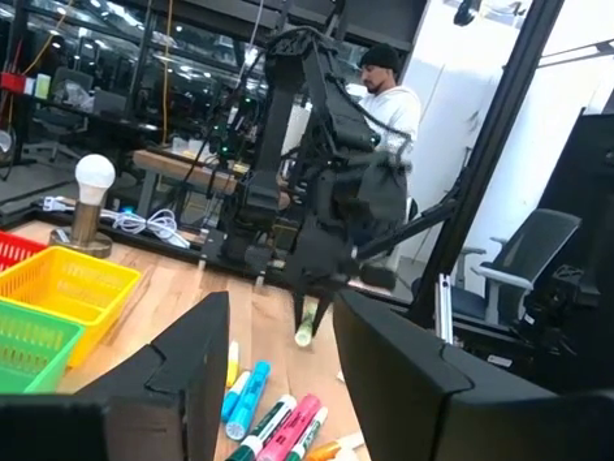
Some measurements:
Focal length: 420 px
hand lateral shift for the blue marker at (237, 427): 20 millimetres left
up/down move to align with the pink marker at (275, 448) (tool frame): 233 millimetres down
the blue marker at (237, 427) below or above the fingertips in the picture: below
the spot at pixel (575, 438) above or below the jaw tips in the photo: below
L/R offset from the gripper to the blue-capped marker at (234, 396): 24 millimetres left
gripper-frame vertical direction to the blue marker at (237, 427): down
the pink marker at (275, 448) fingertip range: 292 millimetres
